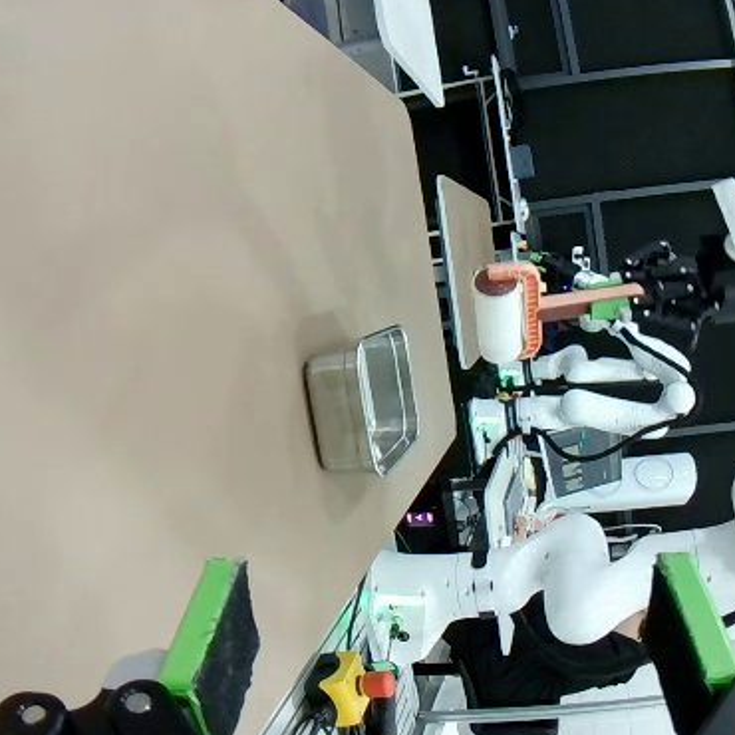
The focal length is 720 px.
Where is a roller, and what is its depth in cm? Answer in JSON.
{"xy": [499, 308], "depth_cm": 67.4}
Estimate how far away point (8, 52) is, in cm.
28.2
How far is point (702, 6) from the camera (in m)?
3.524
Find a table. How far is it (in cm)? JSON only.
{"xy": [48, 243], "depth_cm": 31.4}
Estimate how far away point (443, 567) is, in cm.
114.3
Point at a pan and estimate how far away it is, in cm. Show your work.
Pixel: (362, 400)
Edge pixels: (354, 345), (370, 471)
Size in pixels = sqrt((370 - 354)**2 + (471 - 345)**2) = 127 px
Actual size ~ 11.1 cm
Distance = focal length * actual size / size in pixels = 720 * 11.1 / 127 = 62.9 cm
